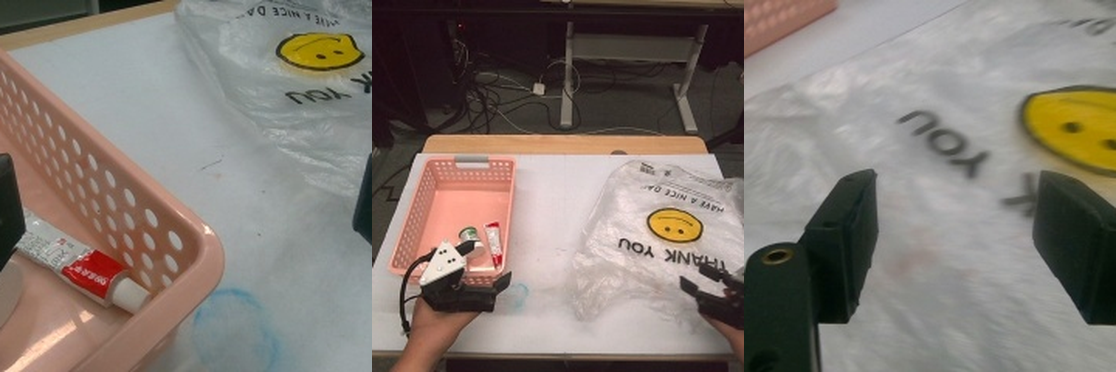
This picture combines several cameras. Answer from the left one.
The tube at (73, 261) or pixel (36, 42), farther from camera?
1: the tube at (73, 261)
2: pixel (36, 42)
2
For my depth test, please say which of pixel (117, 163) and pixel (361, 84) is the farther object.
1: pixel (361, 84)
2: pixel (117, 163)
1
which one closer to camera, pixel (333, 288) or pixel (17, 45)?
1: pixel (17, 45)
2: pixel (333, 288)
2
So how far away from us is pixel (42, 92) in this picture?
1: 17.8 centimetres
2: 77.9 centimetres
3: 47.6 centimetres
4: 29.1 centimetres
1
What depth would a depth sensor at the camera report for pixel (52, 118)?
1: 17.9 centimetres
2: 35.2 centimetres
1
